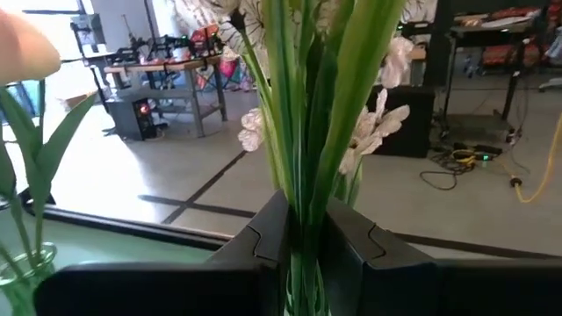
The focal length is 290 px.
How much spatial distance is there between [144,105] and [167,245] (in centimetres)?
346.1

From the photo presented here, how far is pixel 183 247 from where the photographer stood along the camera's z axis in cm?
43.7

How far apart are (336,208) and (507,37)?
3.19 m

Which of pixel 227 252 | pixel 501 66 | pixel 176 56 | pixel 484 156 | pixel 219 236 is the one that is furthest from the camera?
pixel 501 66

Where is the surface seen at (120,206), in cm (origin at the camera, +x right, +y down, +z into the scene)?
(-123.3, 39.6, 220.2)

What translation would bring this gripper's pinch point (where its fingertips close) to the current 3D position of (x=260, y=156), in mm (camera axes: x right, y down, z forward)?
(-201, -9, 2718)

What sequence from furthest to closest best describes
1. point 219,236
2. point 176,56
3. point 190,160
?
point 176,56 → point 190,160 → point 219,236

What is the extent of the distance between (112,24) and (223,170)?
109.81 inches

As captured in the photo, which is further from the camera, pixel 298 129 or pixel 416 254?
pixel 298 129

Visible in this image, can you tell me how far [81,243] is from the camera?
0.47m

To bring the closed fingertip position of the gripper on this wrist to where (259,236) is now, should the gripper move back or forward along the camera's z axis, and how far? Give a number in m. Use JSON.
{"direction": "back", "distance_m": 0.041}

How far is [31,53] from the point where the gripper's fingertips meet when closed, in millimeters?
206

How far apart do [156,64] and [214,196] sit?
2.00 meters

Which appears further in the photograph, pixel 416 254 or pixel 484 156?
pixel 484 156

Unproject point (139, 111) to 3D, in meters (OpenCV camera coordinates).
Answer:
(-1.696, -0.539, 3.433)

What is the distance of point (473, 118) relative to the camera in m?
2.95

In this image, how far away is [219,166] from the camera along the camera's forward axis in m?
2.70

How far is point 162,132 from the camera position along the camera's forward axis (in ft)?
12.14

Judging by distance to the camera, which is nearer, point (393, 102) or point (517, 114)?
point (393, 102)

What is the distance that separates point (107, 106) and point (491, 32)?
4.08m

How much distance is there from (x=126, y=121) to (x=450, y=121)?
3.68 meters

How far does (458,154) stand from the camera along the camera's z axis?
252.0 centimetres

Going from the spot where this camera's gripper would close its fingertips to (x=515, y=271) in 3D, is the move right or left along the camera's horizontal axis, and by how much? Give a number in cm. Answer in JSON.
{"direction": "right", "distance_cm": 1.9}

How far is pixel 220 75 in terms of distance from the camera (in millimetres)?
3887

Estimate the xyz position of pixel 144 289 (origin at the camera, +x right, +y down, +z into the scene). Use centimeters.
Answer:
(-1.6, 1.6, 3.3)

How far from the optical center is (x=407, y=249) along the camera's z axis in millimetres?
63

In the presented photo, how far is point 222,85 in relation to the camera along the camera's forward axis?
3870mm
